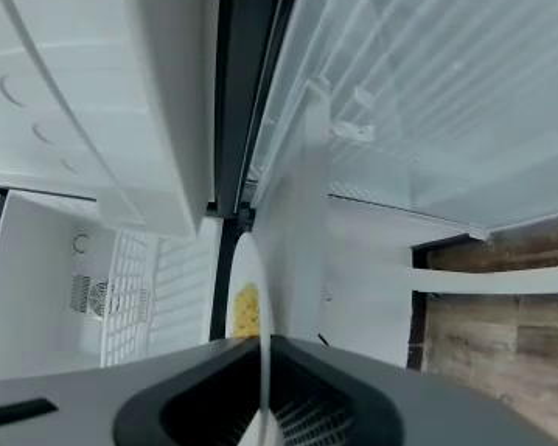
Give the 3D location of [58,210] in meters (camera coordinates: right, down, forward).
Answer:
(-0.449, -0.026, 0.368)

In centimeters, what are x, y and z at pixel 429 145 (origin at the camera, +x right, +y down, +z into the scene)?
(22.7, -11.7, 31.2)

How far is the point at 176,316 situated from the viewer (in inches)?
19.64

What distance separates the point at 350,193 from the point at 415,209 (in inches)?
7.52

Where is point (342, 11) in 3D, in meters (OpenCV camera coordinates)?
(0.056, -0.179, 0.156)

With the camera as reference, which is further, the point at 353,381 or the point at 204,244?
the point at 204,244

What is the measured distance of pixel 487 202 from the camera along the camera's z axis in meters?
0.454

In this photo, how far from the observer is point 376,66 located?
8.10 inches

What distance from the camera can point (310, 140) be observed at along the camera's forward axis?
0.461 feet

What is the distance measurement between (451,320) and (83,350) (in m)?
1.111

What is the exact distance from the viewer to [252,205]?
34.8 cm

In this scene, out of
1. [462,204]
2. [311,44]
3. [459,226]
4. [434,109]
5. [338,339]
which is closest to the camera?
[311,44]

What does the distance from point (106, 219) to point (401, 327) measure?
913 mm

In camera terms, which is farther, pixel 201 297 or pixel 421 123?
pixel 201 297

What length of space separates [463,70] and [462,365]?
2.816 ft

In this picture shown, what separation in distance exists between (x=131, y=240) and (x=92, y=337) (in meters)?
0.292

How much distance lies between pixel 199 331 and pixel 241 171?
437mm

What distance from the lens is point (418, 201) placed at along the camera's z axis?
1.611 feet

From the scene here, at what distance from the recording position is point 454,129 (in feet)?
0.889

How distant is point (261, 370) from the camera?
98 mm

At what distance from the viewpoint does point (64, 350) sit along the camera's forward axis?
1.336 feet

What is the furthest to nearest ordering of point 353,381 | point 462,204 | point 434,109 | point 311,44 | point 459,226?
1. point 459,226
2. point 462,204
3. point 434,109
4. point 311,44
5. point 353,381

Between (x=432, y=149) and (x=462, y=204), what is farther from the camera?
(x=462, y=204)
